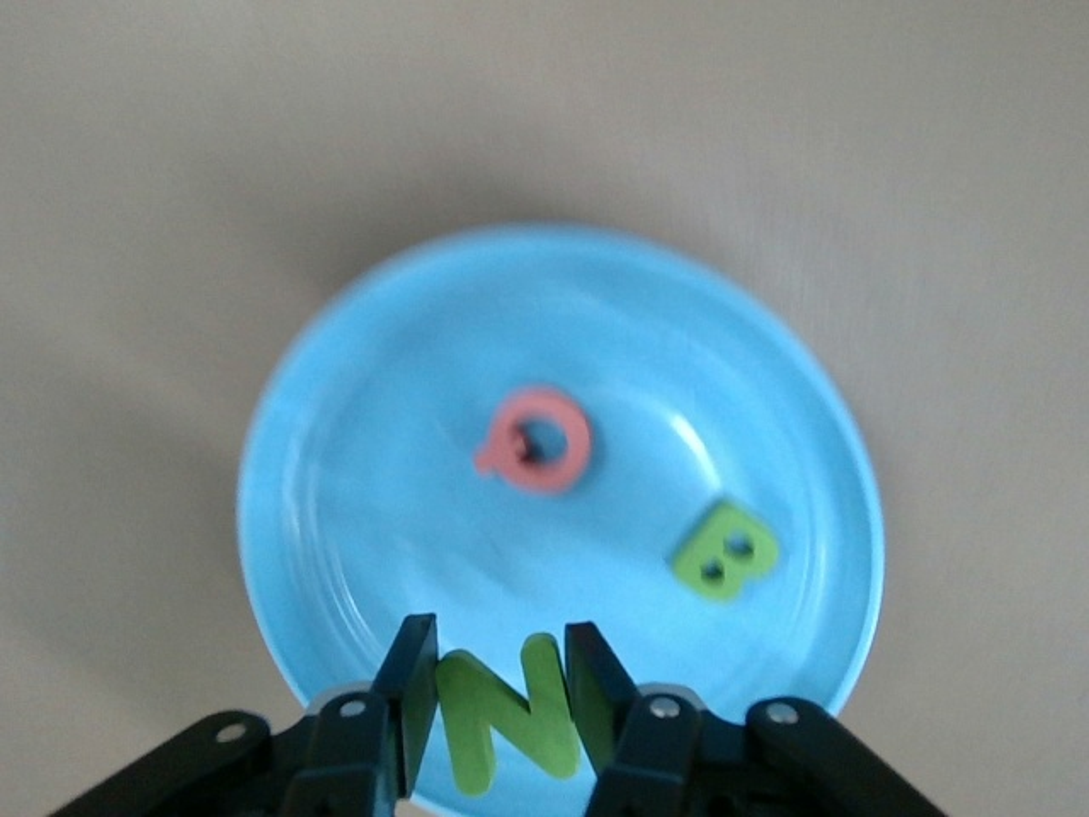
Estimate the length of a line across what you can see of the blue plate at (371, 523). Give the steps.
Real size ≈ 18.8 cm
Edge pixels: (244, 456), (873, 481)
Size in the image = √((873 - 244)² + (481 - 456)²) = 629 px
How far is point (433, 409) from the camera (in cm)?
21.6
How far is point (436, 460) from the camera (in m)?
0.220
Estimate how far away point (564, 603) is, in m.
0.222
